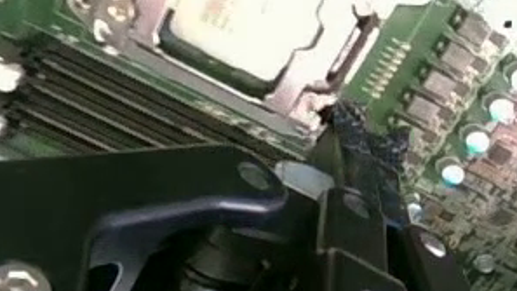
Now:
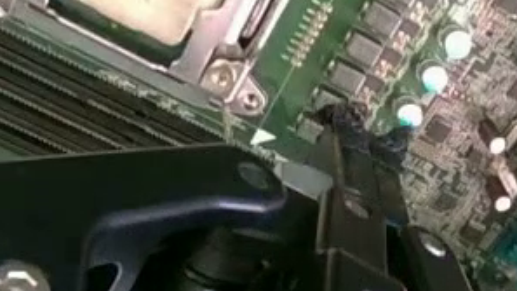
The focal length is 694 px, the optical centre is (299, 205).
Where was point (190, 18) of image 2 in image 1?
[286, 57]
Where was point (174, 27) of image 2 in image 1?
[271, 64]
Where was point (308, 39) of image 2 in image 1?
[387, 73]
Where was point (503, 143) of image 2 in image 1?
out of view
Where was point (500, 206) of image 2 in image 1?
out of view
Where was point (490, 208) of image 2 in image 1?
out of view
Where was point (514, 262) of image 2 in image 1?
out of view
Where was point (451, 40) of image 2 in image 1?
out of view
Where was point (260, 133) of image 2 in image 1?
hidden
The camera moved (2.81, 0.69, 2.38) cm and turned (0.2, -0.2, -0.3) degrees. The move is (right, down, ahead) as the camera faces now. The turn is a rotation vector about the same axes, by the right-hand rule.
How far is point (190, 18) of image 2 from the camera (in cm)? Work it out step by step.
Match in image 1: (286, 57)
Lens distortion: small
Corrected for the turn = (286, 57) rotated by (-0.2, 0.2, 0.3) degrees = (289, 59)
Disparity in x = 289 - 190 = 99 px
Pixels from centre = 289 - 299 = -10 px
Depth = (focal length * move right - pixels from centre * move ahead) / disparity = (694 * 2.81 - (-10) * 2.38) / 99 = (1950.14 - (-23.8)) / 99 = 1973.94 / 99 = 19.9 cm
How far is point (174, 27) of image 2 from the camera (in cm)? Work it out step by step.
Match in image 1: (271, 64)
Lens distortion: small
Corrected for the turn = (271, 64) rotated by (-0.2, 0.2, 0.3) degrees = (274, 66)
Disparity in x = 274 - 174 = 100 px
Pixels from centre = 274 - 299 = -25 px
Depth = (focal length * move right - pixels from centre * move ahead) / disparity = (694 * 2.81 - (-25) * 2.38) / 100 = (1950.14 - (-59.5)) / 100 = 2009.64 / 100 = 20.1 cm
